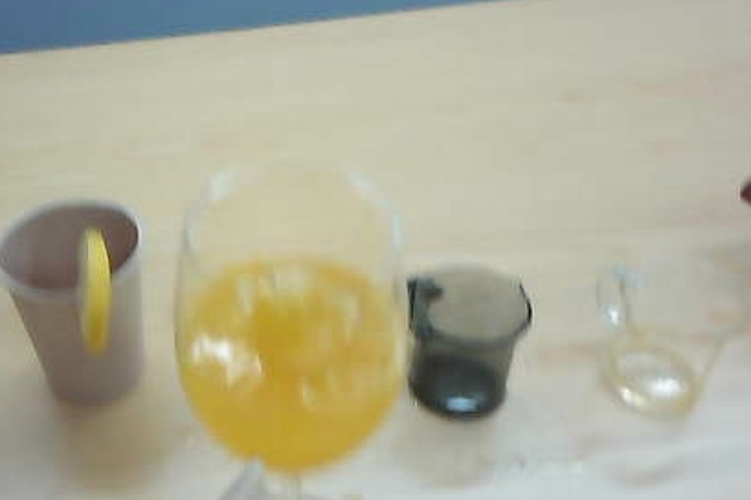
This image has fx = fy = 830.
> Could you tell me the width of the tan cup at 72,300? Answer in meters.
0.062 meters
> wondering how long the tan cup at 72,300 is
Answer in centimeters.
10.8 centimeters
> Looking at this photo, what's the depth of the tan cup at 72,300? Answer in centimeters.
37.9 centimeters
